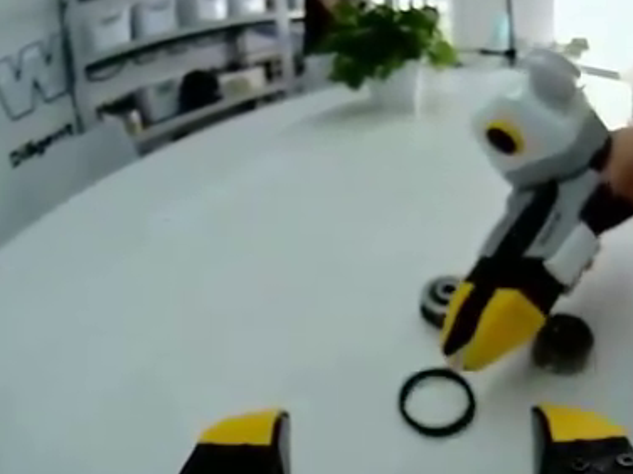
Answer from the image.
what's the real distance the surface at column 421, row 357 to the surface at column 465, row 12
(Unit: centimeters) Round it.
They're about 539 cm apart.

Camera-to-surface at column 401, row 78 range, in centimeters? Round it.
The camera is 81 cm from the surface at column 401, row 78.

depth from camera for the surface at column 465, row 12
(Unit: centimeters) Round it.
Roughly 405 cm from the viewpoint.

